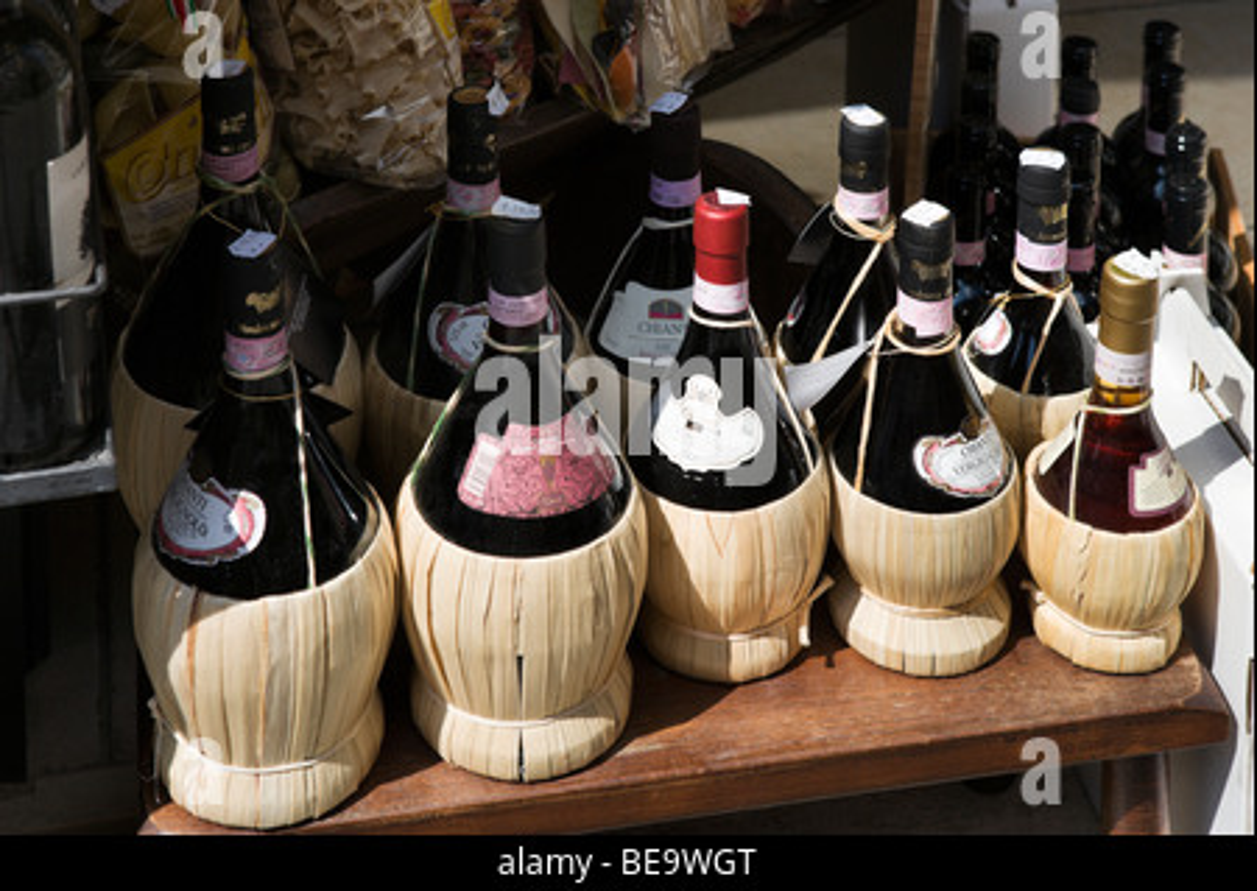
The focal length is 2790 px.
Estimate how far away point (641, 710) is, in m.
1.739
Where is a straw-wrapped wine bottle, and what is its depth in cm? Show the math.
Position in the image: (266, 585)
Edges: (261, 233), (266, 825)
Size in pixels = √((266 − 261)² + (825 − 233)²) = 592 px
Real size ≈ 33.9 cm
Depth = focal length × real size / size in pixels = 2790 × 33.9 / 592 = 159.8 cm
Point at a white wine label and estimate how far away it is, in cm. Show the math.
Position in the image: (71, 216)
Edges: (71, 149), (71, 286)
Size in pixels = 286 − 149 = 137 px
Real size ≈ 7.2 cm
Depth = focal length × real size / size in pixels = 2790 × 7.2 / 137 = 146.6 cm
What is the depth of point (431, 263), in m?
1.788
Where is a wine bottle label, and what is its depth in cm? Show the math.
Position in the image: (537, 470)
Edges: (459, 484), (610, 456)
Size in pixels = √((610 − 459)² + (484 − 456)²) = 154 px
Real size ≈ 8.9 cm
Depth = focal length × real size / size in pixels = 2790 × 8.9 / 154 = 161.2 cm
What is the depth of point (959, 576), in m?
1.721
